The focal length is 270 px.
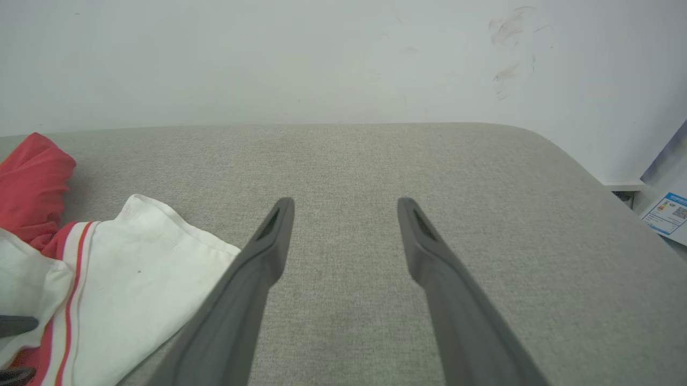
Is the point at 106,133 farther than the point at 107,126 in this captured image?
No

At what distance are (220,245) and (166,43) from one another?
511 mm

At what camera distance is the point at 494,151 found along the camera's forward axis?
338 millimetres

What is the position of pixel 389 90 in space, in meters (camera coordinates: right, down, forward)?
(0.102, -0.214, 0.560)

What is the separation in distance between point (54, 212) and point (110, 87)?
1.622 feet

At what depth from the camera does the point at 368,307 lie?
0.178 metres

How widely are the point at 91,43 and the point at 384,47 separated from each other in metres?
0.594

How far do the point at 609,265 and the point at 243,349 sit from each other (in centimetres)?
28.1

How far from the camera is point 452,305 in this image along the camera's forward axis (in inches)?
2.59

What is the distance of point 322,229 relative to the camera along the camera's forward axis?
23.0 cm

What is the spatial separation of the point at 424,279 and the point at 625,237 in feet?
0.912

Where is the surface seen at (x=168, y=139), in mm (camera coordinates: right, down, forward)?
(-250, -74, 374)

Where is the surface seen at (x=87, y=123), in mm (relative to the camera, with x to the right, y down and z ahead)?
(-622, -163, 614)

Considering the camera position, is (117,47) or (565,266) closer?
(565,266)

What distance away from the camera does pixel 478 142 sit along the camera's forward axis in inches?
13.95

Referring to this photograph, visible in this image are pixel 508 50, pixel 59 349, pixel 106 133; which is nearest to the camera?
pixel 59 349

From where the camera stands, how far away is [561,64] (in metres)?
0.518

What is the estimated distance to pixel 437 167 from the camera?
0.995ft

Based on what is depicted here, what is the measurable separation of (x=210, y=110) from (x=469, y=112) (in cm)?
58.8

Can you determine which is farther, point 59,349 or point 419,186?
point 419,186

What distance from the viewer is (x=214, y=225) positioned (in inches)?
9.15

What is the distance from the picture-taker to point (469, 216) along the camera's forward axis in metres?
0.242

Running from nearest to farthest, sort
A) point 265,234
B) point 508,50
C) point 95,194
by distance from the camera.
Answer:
point 265,234, point 95,194, point 508,50
